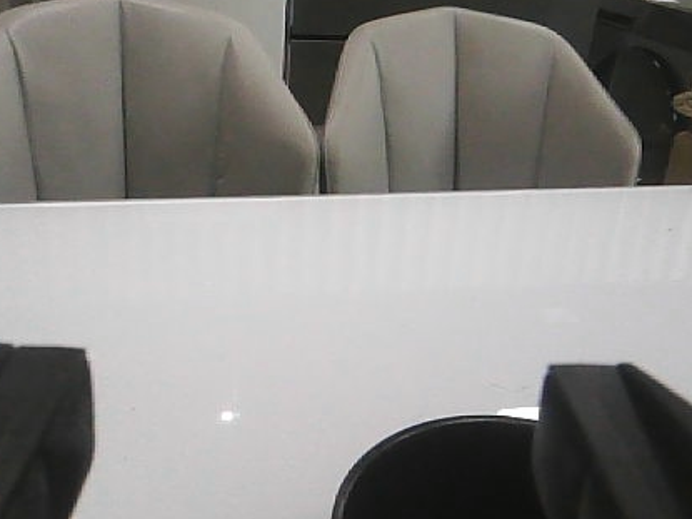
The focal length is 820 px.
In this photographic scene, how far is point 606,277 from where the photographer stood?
0.80 meters

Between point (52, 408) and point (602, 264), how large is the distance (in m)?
0.79

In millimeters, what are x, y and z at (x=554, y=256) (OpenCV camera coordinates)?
(209, -4, 831)

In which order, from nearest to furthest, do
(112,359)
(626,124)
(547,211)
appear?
1. (112,359)
2. (547,211)
3. (626,124)

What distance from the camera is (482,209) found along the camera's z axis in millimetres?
937

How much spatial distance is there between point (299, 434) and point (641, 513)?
1.525ft

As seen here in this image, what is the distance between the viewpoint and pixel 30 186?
1.06 m

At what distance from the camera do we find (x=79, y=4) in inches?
43.08

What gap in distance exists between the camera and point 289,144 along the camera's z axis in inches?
43.12

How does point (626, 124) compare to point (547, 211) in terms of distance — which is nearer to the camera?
point (547, 211)

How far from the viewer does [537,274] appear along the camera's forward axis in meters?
0.79

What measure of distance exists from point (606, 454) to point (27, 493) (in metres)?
0.06

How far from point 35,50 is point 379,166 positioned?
0.49 metres

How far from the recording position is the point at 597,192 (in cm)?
102.2

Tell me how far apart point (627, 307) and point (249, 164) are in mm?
567

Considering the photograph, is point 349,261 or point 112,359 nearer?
point 112,359

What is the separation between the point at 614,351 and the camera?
67.2cm

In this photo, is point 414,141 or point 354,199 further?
point 414,141

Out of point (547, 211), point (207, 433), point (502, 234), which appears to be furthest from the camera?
point (547, 211)

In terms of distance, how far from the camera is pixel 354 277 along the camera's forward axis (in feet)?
2.47

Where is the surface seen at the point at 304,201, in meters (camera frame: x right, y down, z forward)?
(-0.047, -0.066, 0.921)

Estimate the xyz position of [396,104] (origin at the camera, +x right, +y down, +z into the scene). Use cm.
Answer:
(7.5, -23.1, 121.1)

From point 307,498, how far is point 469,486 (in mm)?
103
